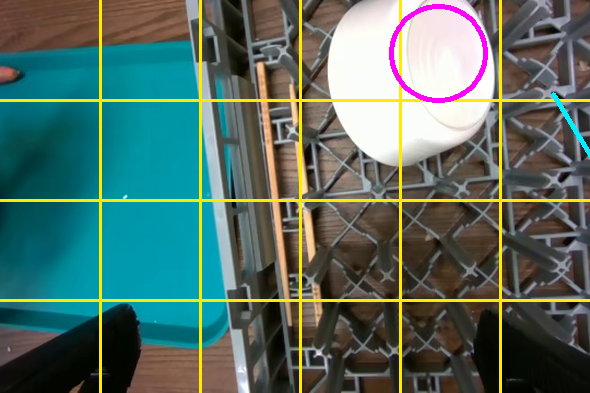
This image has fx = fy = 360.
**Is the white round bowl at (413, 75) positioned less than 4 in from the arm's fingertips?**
no

